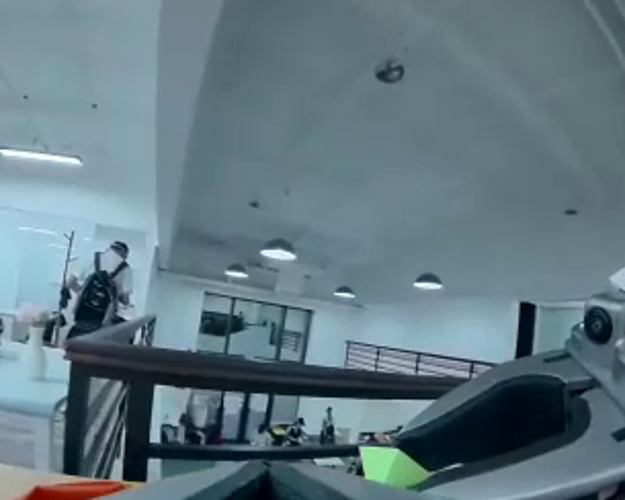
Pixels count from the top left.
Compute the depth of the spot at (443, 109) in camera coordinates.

3.07 m

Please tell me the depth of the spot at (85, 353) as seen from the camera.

0.53 m

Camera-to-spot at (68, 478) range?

0.37 m

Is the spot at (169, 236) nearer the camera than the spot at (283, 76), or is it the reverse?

the spot at (283, 76)

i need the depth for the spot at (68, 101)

3.30 m

